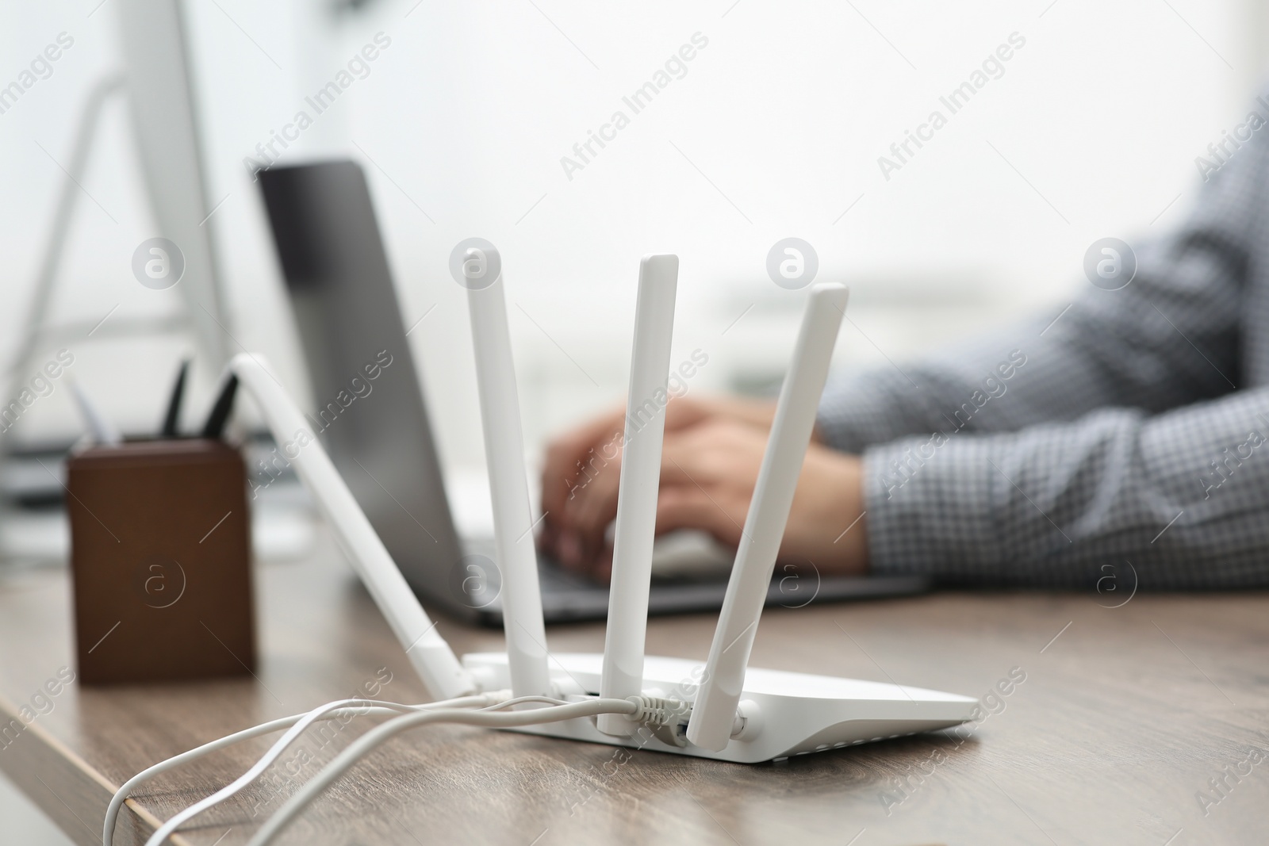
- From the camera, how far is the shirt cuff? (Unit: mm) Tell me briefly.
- It's 744mm away.
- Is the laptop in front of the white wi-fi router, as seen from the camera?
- No.
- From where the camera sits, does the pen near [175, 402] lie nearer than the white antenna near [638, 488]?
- No.
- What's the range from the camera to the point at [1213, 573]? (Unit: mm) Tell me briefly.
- Approximately 710mm.
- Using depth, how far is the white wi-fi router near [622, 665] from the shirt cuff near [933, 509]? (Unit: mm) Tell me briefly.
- They're about 314mm apart.
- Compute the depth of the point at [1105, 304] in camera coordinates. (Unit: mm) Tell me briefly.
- Somewhere near 977mm.
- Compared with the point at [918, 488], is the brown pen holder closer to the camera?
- Yes.
